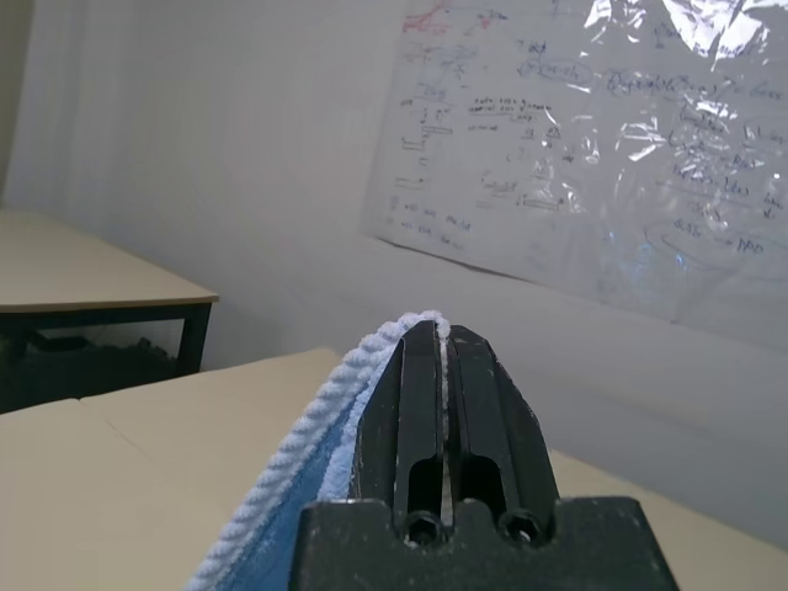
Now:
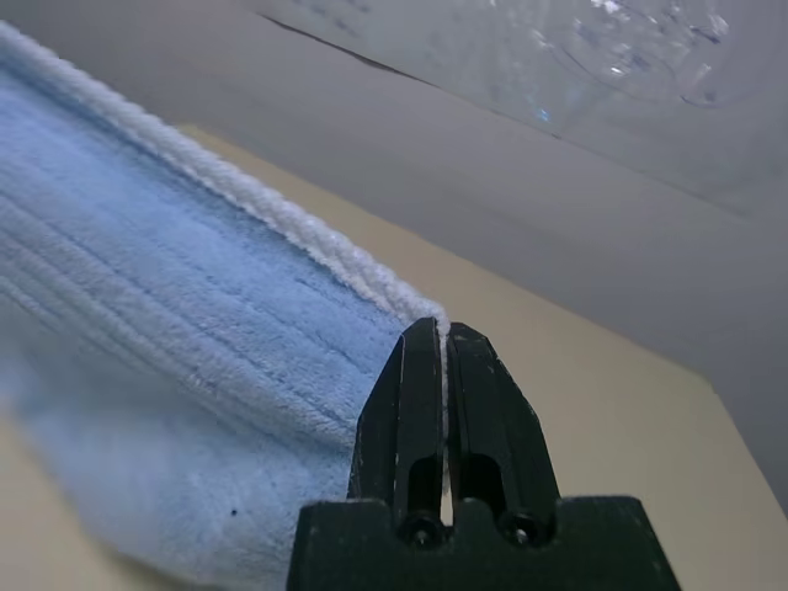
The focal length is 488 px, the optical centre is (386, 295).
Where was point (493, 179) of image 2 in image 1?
[613, 367]
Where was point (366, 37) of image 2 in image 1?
[468, 248]
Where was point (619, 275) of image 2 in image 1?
[787, 465]
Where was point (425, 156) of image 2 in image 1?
[538, 349]
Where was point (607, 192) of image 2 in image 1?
[747, 374]
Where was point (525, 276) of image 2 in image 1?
[668, 467]
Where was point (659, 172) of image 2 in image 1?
out of view
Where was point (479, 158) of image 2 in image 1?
[595, 347]
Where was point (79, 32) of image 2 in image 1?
[224, 264]
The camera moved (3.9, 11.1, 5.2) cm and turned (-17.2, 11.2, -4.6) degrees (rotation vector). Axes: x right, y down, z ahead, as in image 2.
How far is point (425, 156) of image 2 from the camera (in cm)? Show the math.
Match in image 1: (538, 349)
Lens distortion: small
Without the rotation = (538, 349) rotated by (17.2, -11.2, 4.6) degrees = (440, 210)
Disparity in y = 210 - 156 = 54 px
Pixels from centre = 210 - 295 = -85 px
Depth = (focal length * move down - pixels from centre * move ahead) / disparity = (488 * 11.1 - (-85) * 5.2) / 54 = (5416.8 - (-442)) / 54 = 5858.8 / 54 = 108.5 cm
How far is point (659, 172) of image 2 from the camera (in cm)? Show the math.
Match in image 1: out of view, so can't triangulate
Depth by eye: about 93.4 cm
